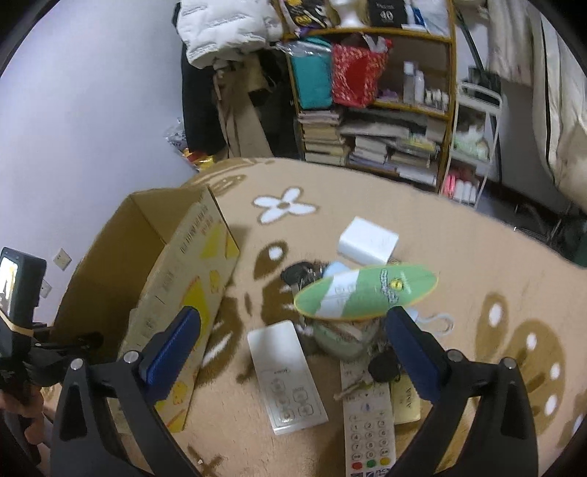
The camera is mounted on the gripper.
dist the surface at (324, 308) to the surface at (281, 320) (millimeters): 55
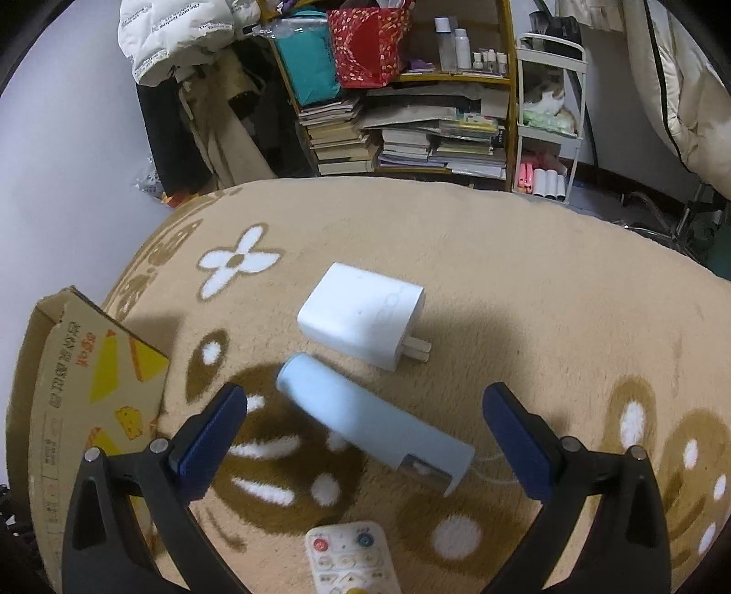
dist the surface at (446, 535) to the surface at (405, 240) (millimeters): 203
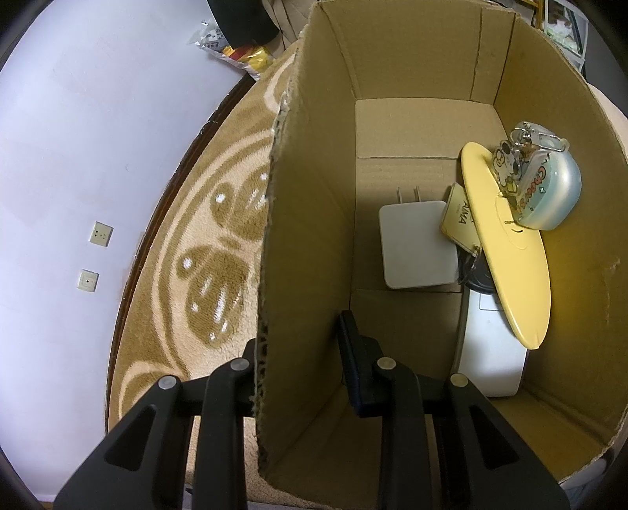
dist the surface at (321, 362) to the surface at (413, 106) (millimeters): 207
